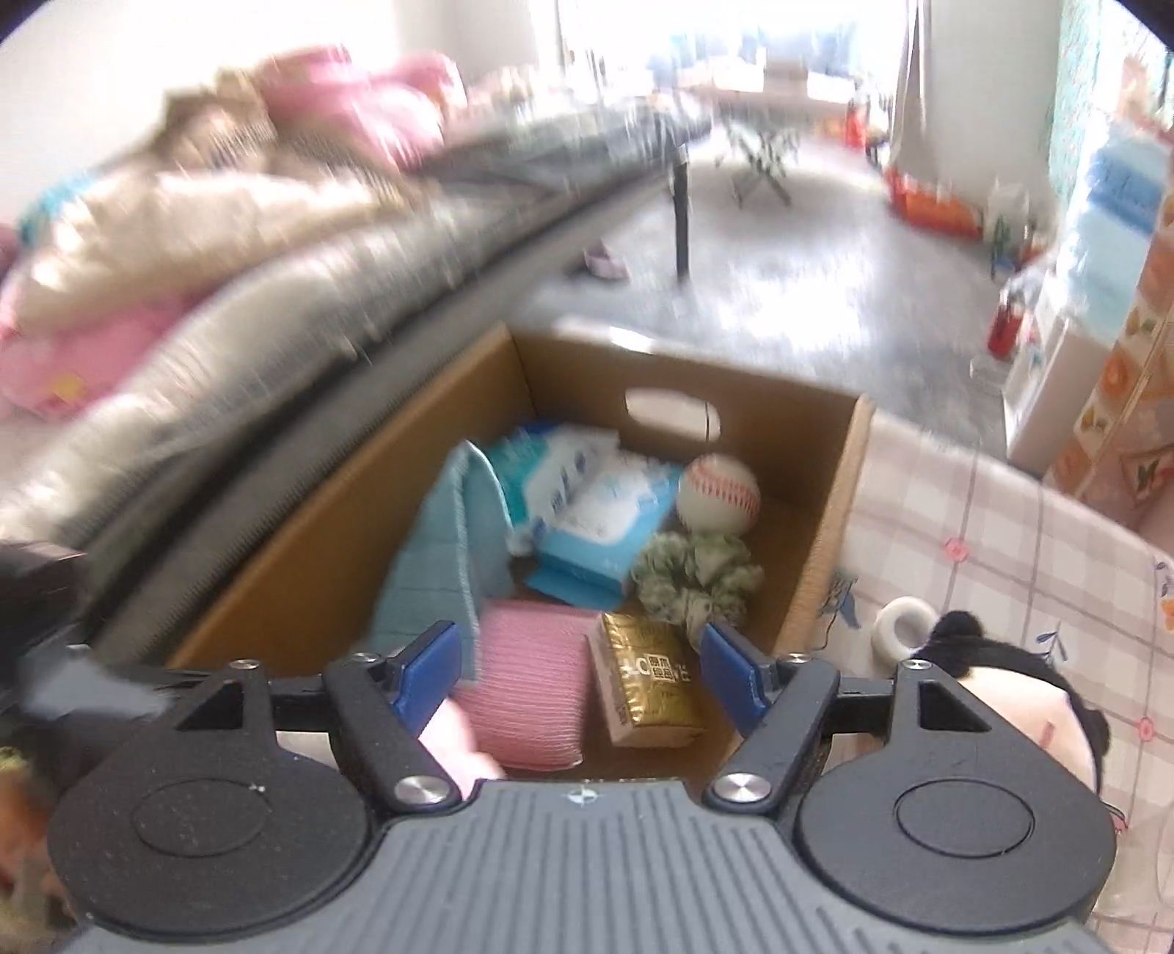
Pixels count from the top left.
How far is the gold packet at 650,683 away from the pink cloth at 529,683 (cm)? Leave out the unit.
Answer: 6.7
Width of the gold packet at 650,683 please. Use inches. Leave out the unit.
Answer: 2.1
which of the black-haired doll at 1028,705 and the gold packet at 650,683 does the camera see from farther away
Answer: gold packet
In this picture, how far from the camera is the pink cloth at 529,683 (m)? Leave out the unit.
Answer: 0.295
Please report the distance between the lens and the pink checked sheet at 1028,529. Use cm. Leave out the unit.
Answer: 33.9
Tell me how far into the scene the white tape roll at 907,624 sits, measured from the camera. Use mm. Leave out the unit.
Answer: 305
